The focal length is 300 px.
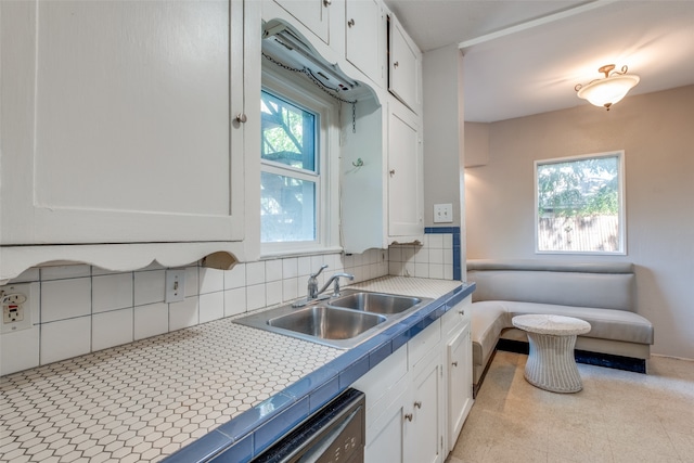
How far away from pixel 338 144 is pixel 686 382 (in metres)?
3.35

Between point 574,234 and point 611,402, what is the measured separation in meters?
1.90

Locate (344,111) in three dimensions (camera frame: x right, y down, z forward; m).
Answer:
(-0.02, -0.73, 1.84)

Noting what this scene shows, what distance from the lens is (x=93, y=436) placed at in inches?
20.0

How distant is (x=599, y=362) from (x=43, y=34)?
3962 mm

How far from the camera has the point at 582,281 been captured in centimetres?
313

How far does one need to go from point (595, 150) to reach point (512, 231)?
119 centimetres

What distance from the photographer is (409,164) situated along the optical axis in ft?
6.62

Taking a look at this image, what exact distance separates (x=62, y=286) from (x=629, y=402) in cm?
327

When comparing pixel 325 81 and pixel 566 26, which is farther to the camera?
pixel 566 26

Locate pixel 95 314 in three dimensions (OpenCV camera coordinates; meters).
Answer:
(-0.70, 0.23, 0.85)

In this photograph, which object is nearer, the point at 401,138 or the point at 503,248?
the point at 401,138

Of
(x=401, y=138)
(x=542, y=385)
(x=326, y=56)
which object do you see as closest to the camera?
(x=326, y=56)

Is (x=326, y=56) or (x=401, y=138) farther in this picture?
(x=401, y=138)

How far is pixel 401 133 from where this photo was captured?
6.29 feet

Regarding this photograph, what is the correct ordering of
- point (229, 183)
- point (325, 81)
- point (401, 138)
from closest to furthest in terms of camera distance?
1. point (229, 183)
2. point (325, 81)
3. point (401, 138)

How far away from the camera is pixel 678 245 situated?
2.91 m

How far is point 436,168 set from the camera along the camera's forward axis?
2182mm

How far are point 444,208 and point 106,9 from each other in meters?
1.93

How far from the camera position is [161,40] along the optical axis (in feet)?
2.26

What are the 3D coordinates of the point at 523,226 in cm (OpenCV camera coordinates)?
(215, -7, 369)

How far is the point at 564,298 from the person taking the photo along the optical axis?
10.5 ft

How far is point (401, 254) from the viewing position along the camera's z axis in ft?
7.48
